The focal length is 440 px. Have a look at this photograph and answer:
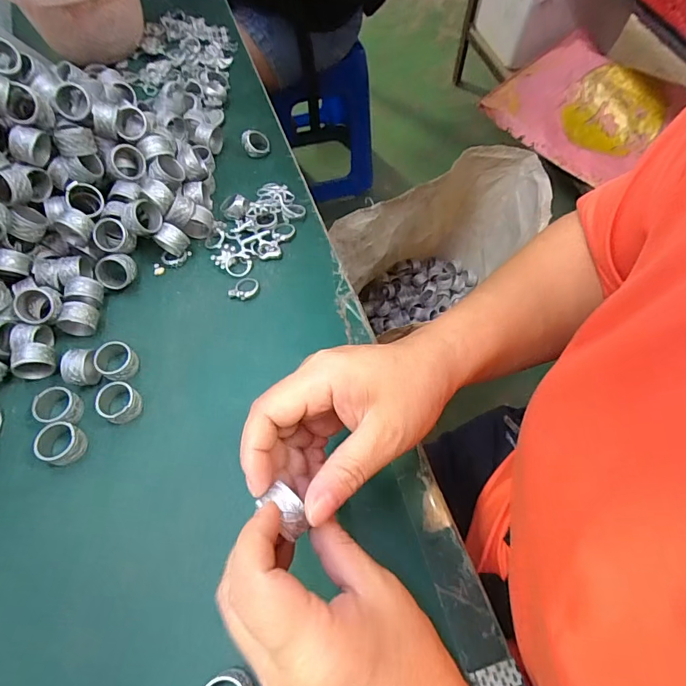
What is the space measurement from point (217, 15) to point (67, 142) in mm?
470

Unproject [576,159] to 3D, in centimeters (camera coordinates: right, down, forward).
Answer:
(59.5, -46.8, 110.9)

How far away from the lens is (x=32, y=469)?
0.307 meters

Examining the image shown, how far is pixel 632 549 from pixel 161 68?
64.0 cm

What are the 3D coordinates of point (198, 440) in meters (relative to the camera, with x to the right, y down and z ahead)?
(-0.105, 0.071, 0.316)

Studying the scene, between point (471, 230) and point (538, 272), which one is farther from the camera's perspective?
point (471, 230)

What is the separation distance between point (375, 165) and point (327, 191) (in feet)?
1.089

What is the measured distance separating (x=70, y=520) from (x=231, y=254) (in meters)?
0.236

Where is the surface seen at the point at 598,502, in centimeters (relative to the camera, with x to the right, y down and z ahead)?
(10.7, 6.7, 18.1)

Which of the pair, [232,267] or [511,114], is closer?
[232,267]

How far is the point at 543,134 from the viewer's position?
114.5 centimetres

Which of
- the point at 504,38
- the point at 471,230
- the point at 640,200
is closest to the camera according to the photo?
the point at 640,200

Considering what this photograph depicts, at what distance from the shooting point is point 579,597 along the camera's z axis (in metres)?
0.181

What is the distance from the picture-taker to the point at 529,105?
1145mm

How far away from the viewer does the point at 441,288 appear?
74.4 centimetres

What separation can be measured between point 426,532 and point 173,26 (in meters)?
0.678

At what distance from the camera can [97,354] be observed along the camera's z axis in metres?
0.332

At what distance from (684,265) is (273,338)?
266 millimetres

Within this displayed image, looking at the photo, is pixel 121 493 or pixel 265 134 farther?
pixel 265 134

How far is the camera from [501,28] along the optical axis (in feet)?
3.717

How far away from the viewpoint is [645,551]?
0.162m

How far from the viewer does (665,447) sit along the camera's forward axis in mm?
161

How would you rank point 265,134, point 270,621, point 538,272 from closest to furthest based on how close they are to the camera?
point 270,621, point 538,272, point 265,134
